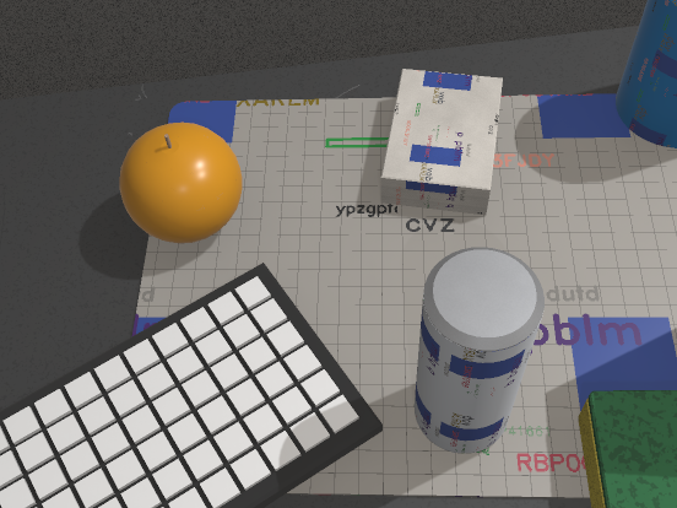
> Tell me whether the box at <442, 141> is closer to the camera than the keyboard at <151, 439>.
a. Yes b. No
b. No
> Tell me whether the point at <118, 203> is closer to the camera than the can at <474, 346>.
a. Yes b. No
b. No
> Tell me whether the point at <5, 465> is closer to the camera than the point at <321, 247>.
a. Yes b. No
a. Yes
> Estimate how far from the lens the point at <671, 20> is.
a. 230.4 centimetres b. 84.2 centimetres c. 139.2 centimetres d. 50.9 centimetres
d. 50.9 centimetres
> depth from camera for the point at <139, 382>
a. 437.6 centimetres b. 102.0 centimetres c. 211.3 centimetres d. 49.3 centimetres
d. 49.3 centimetres
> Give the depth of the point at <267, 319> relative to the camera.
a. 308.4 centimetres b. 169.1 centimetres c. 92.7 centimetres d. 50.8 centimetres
d. 50.8 centimetres
